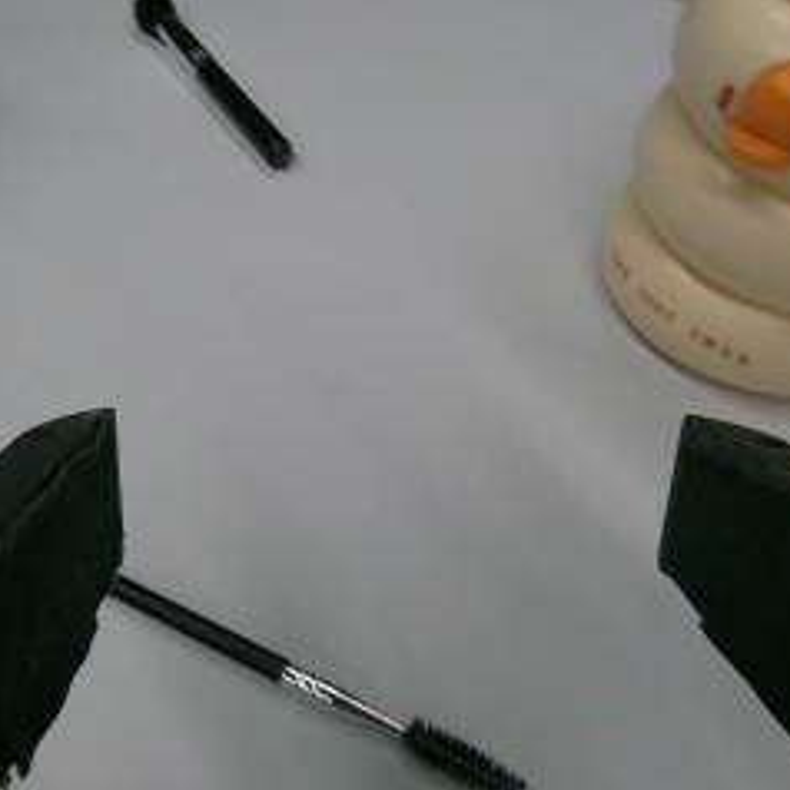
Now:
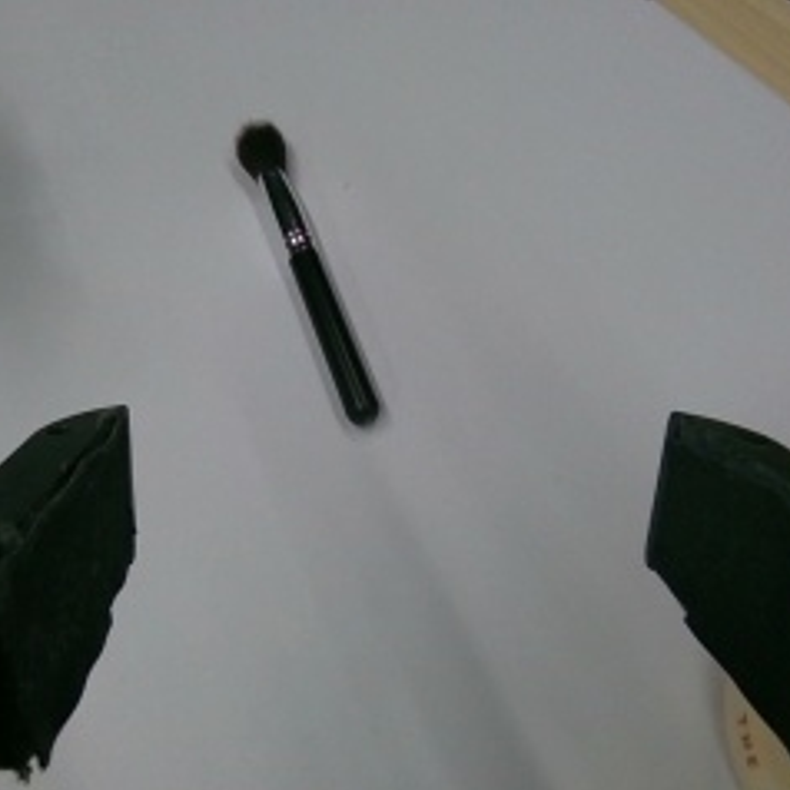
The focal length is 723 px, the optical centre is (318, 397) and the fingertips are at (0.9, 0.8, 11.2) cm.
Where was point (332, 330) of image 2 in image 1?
[241, 106]
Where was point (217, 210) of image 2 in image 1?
[123, 56]
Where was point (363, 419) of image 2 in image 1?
[278, 158]
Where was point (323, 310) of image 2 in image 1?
[231, 96]
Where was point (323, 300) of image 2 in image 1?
[231, 90]
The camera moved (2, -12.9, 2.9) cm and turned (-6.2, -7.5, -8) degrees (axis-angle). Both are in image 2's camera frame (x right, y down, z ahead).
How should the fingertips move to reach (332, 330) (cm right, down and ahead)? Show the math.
In image 1: (241, 106)
Lens distortion: small
Corrected for the turn = (241, 106) rotated by (6.2, 7.5, 8) degrees = (383, 10)
Disparity in y = 10 - 330 = -320 px
Pixels from centre = 10 - 397 = -387 px
Depth = (focal length × move down - pixels from centre × move ahead) / disparity = (723 × (-12.9) - (-387) × 2.9) / (-320) = (-9326.7 - (-1122.3)) / (-320) = -8204.4 / (-320) = 25.6 cm
Right of the camera = (x - centre x) × depth / focal length = (332 - 318) × 25.6 / 723 = 0.5 cm
Down from the camera = (y - centre y) × depth / focal length = (330 - 397) × 25.6 / 723 = -2.4 cm
Offset = (right, down, depth) - fingertips = (0.5, -2.4, 25.6) - (0.9, 0.8, 11.2) = (-0.4, -3.2, 14.4) cm
Between the fingers? no
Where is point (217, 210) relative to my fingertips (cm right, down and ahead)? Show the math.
In image 1: (123, 56)
Lens distortion: small
Corrected for the turn = (123, 56) rotated by (6.2, 7.5, 8) degrees = (269, -54)
Disparity in y = -54 - 210 = -264 px
Pixels from centre = -54 - 397 = -451 px
Depth = (focal length × move down - pixels from centre × move ahead) / disparity = (723 × (-12.9) - (-451) × 2.9) / (-264) = (-9326.7 - (-1307.9)) / (-264) = -8018.8 / (-264) = 30.4 cm
Right of the camera = (x - centre x) × depth / focal length = (217 - 318) × 30.4 / 723 = -4.2 cm
Down from the camera = (y - centre y) × depth / focal length = (210 - 397) × 30.4 / 723 = -7.9 cm
Offset = (right, down, depth) - fingertips = (-4.2, -7.9, 30.4) - (0.9, 0.8, 11.2) = (-5.1, -8.7, 19.2) cm
Between the fingers? no
